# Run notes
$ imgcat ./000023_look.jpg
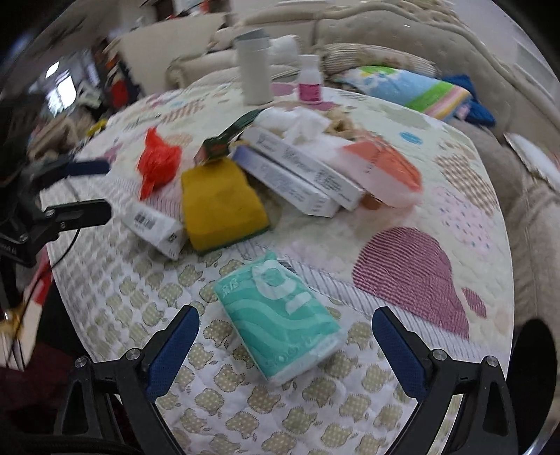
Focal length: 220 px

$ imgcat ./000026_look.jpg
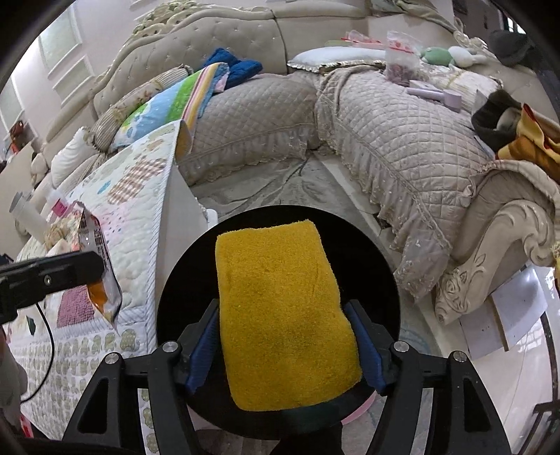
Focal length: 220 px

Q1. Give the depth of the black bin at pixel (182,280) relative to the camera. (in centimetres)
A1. 18.5 cm or so.

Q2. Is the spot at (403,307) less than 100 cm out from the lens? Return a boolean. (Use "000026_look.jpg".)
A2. true

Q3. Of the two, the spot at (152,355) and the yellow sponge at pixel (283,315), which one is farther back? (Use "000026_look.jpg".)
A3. The yellow sponge at pixel (283,315), it's more distant.

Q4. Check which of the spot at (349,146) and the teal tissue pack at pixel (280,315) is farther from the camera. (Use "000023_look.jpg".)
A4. The spot at (349,146) is further.

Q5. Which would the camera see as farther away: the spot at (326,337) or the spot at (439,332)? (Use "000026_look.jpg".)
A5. I think the spot at (439,332).

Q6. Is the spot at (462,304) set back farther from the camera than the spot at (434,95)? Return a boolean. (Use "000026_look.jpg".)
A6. false

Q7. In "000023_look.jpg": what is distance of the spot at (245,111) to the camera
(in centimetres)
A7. About 34.9 cm.

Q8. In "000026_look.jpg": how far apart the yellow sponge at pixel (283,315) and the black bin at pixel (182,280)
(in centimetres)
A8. About 13.0 cm apart.

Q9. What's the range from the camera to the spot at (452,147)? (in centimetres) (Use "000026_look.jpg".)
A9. 34.8 cm from the camera.

